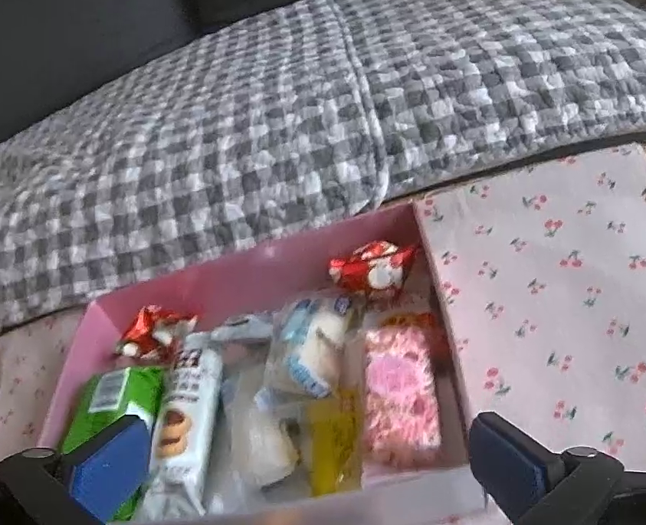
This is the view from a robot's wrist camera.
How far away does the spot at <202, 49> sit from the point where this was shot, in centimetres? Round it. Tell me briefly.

The spot at <202, 49> sits 77 centimetres from the camera.

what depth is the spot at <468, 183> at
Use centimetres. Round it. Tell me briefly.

Measured from the camera, the spot at <468, 183> is 42 centimetres away.

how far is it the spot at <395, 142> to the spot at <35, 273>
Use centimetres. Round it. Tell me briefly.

The spot at <395, 142> and the spot at <35, 273> are 34 centimetres apart.

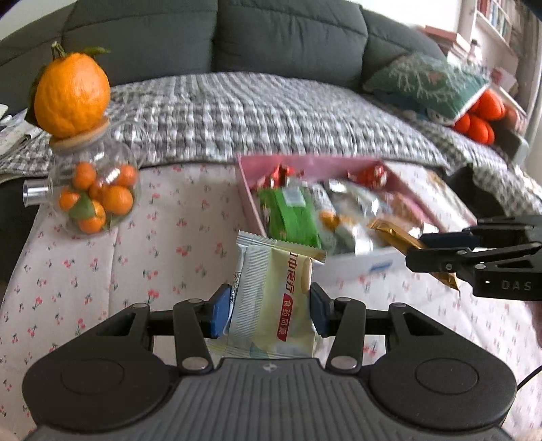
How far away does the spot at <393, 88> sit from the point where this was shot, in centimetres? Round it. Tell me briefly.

The spot at <393, 88> sits 72 centimetres from the camera.

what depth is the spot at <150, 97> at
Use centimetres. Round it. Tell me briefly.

Measured from the camera, the spot at <150, 97> is 43 centimetres away.

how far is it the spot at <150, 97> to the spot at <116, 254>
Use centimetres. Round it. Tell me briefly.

The spot at <150, 97> and the spot at <116, 254> are 35 centimetres apart.

